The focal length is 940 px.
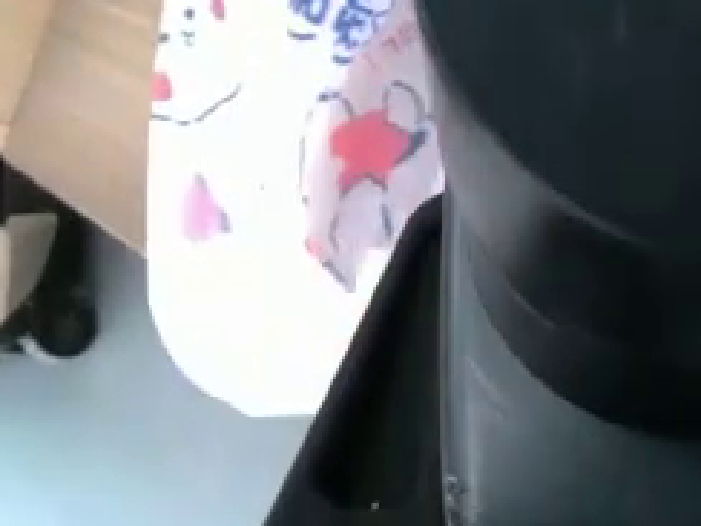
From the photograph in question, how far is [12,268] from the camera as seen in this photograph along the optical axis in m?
1.885

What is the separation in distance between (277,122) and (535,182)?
16.13 inches

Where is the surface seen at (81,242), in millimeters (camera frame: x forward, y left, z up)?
(1969, 509, 39)

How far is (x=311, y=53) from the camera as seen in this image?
1.494ft

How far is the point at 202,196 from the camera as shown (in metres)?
0.412

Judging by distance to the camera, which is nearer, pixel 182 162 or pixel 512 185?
pixel 512 185

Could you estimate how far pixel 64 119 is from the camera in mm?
688

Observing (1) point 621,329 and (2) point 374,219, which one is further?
(2) point 374,219

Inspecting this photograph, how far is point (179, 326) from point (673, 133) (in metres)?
0.374

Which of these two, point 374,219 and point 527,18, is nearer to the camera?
point 527,18

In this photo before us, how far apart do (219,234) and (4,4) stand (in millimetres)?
418

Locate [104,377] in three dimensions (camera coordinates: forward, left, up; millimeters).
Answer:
(1833, 435, -211)

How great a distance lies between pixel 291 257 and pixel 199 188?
0.173 feet

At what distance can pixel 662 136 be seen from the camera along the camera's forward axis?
0.149ft

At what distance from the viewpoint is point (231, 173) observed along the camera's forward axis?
16.54 inches

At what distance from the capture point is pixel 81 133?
666mm

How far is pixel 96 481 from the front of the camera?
5.925 feet

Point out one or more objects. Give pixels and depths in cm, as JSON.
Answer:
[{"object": "shopping bag", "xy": [300, 12], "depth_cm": 44.4}]
